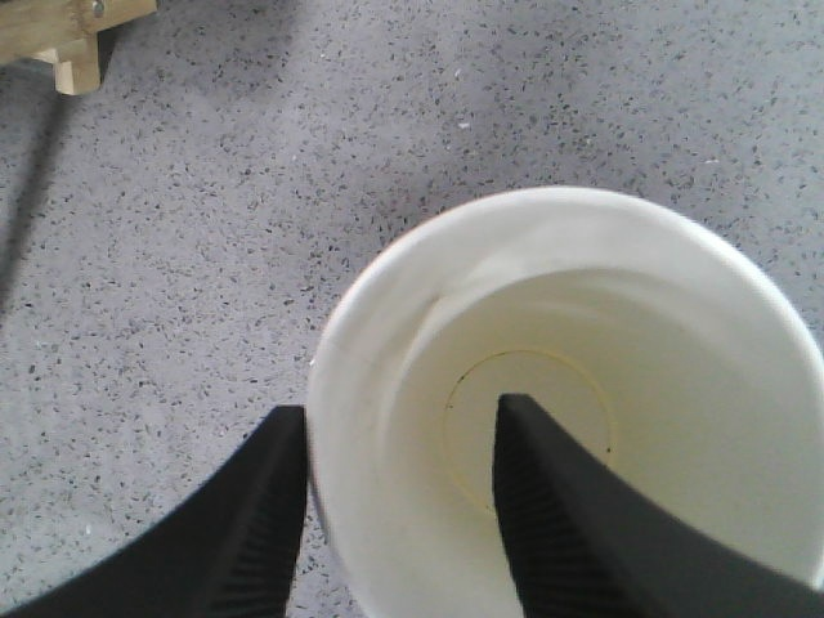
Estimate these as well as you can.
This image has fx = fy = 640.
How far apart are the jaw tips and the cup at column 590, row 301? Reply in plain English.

Measured from the fingertips, the cup at column 590, row 301 is 64 mm away.

